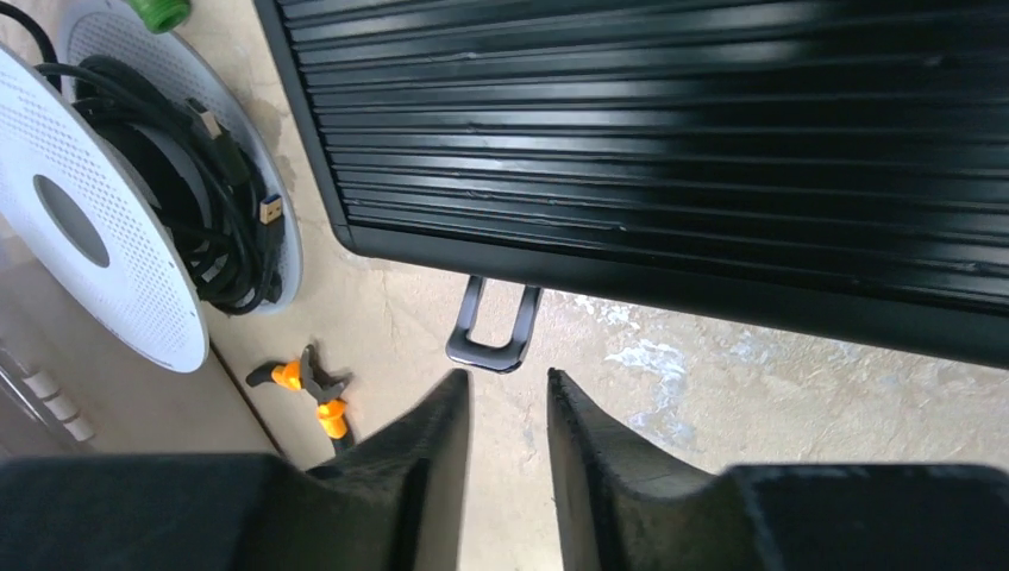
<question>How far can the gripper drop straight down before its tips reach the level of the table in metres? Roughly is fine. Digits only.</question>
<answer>0.07</answer>
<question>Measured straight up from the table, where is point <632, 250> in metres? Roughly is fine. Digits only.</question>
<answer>0.06</answer>
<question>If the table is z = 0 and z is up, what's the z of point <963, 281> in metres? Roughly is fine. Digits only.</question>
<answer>0.07</answer>
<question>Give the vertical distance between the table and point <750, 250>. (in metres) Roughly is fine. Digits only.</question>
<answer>0.07</answer>
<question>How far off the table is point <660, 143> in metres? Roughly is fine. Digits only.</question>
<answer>0.06</answer>
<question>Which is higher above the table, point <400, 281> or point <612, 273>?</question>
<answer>point <612, 273></answer>
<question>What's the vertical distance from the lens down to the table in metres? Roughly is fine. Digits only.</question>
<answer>0.16</answer>
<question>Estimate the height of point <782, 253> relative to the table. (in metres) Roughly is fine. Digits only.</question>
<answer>0.06</answer>
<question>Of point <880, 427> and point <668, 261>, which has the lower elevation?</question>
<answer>point <880, 427></answer>
